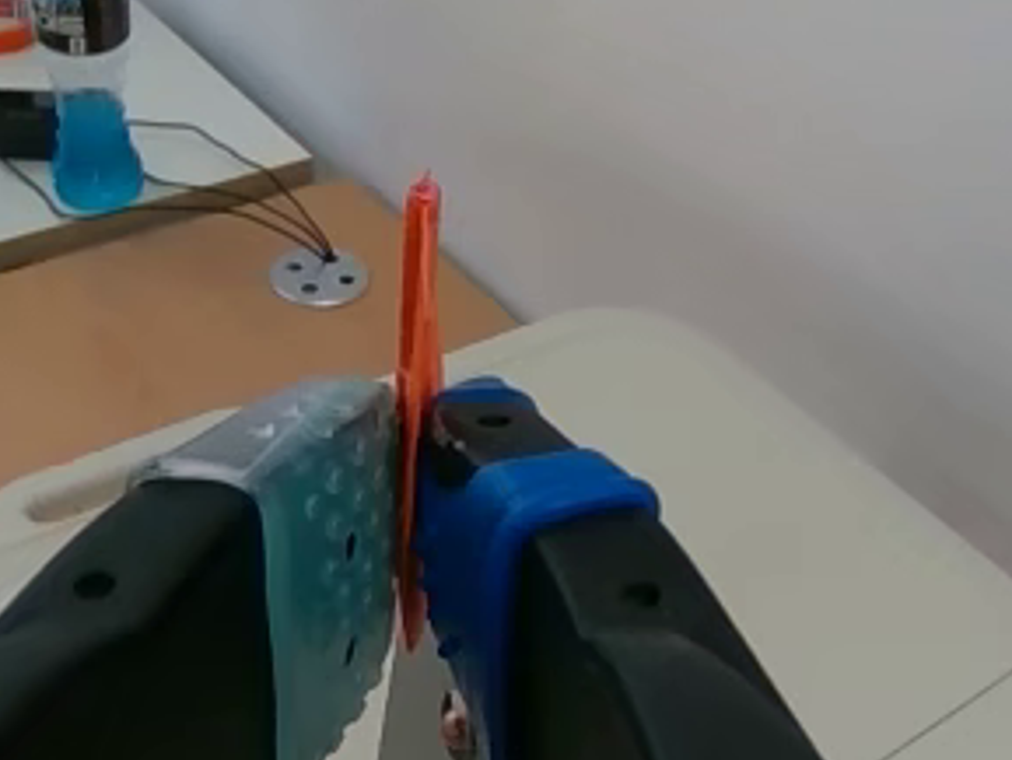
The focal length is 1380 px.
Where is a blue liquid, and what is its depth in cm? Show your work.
Pixel: (96, 166)
Endpoints: (98, 92), (98, 211)
Size in the image = 211 - 92 = 119 px
Real size ≈ 9.2 cm
Distance = focal length · real size / size in the image = 1380 · 9.2 / 119 = 106.7 cm
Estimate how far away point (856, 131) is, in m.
0.722
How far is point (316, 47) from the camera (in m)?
1.142
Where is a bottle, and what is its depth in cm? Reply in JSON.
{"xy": [82, 5], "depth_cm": 96.8}
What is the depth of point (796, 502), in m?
0.584
